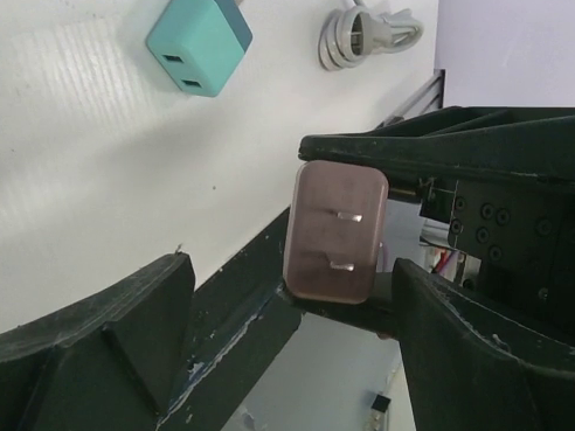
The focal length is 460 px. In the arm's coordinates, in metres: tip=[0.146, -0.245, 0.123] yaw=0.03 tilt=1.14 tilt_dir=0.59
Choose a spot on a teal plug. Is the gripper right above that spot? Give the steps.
Teal plug: at (199, 40)
Spot straight below the gripper: (66, 200)
Offset right in the image ≈ 0.070 m
Offset up in the image ≈ 0.066 m
Image right, in the arm's axes = (cos(yaw), sin(yaw)) = (cos(0.03), sin(0.03)) = (1.000, 0.030)
Image up, in the arm's axes = (-sin(yaw), cos(yaw)) = (-0.030, 1.000)
Move = offset right * image right + offset up * image up = 0.070 * (1.000, 0.030) + 0.066 * (-0.030, 1.000) = (0.068, 0.068) m
Goal = tip + move = (0.146, -0.245) + (0.068, 0.068) = (0.214, -0.177) m
Length of the move = sqrt(0.068^2 + 0.068^2) = 0.096 m
Lined up (within 0.02 m)? 0.096 >= 0.02, so no
